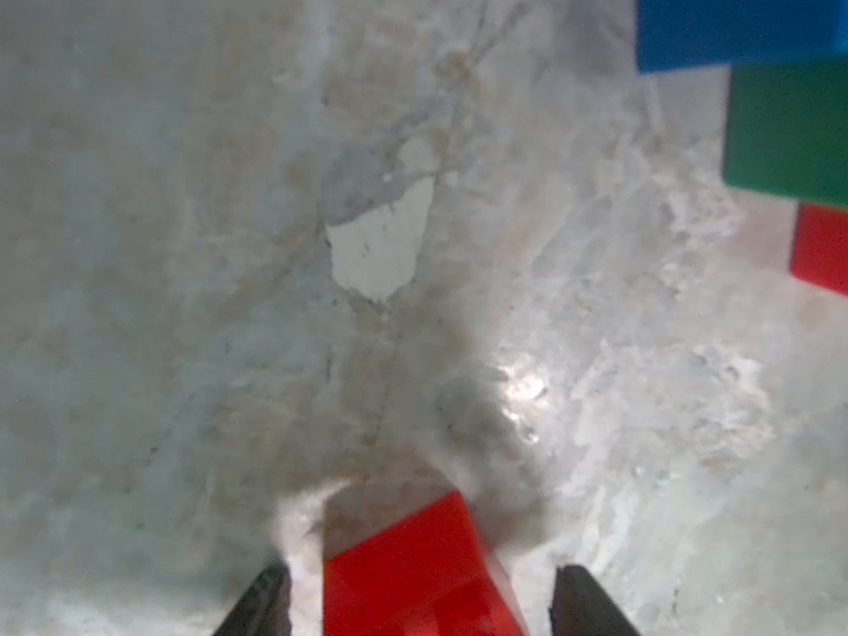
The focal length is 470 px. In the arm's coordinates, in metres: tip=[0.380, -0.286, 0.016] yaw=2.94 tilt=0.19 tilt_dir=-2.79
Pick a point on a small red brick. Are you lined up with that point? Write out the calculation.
Small red brick: at (425, 620)
Spot straight below the gripper: (420, 582)
Gap right in the picture ~ -0.001 m
Gap up in the picture ~ 0.006 m (as if seen from straight overhead; perspective puts the point's pixel below the landing spot)
Picture right, in the arm's axes = (cos(yaw), sin(yaw)) = (cos(2.94), sin(2.94)) = (-0.980, 0.200)
Picture up, in the arm's axes = (-sin(yaw), cos(yaw)) = (-0.200, -0.980)
Move = gap right * picture right + gap up * picture up = -0.001 * (-0.980, 0.200) + 0.006 * (-0.200, -0.980) = (0.000, -0.006) m
Target = tip + move = (0.380, -0.286) + (0.000, -0.006) = (0.380, -0.292) m
Distance to move = sqrt(0.000**2 + (-0.006)**2) = 0.006 m
Lined up (within 0.02 m)? 0.006 < 0.02, so yes
